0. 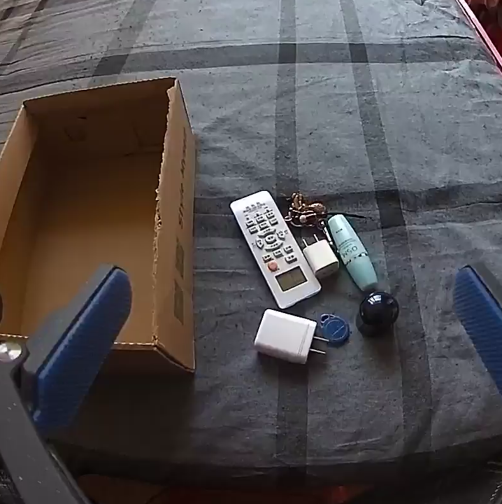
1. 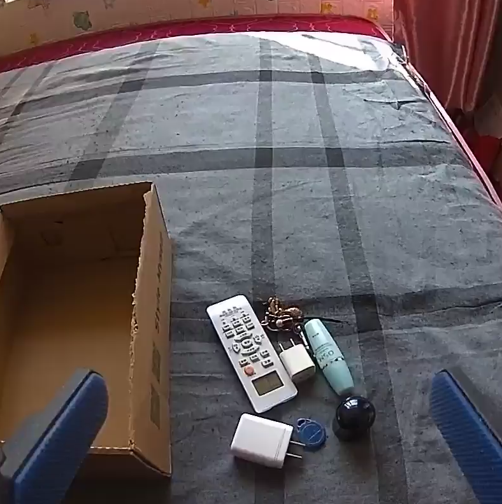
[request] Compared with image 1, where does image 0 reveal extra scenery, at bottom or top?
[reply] bottom
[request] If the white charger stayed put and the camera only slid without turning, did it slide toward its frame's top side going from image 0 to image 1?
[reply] yes
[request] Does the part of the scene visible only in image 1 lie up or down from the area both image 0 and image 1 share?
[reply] up
